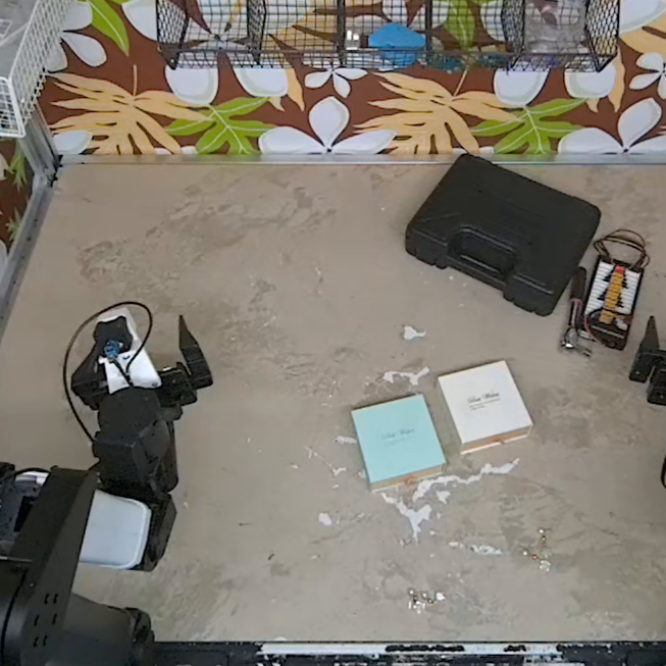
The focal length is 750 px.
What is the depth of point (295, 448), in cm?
92.6
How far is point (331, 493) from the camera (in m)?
0.89
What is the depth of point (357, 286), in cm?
107.7
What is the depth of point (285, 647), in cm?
79.7
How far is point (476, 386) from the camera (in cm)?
94.4
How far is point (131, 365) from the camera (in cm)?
75.4
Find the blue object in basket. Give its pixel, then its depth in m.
(397, 44), 0.956 m
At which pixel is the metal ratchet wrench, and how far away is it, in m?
(575, 339), 1.003 m
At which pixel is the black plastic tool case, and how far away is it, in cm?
(522, 237), 106.3 cm
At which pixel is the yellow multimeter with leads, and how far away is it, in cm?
(622, 253), 111.1 cm
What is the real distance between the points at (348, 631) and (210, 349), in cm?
39.6
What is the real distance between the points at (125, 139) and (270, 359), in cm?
48.6
